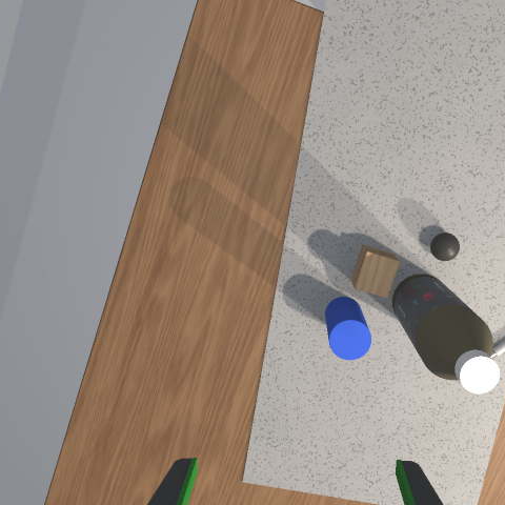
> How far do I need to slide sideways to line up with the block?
right by 3.1 inches
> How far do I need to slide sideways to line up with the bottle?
right by 4.8 inches
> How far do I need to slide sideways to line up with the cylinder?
right by 1.9 inches
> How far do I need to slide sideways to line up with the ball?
right by 6.0 inches
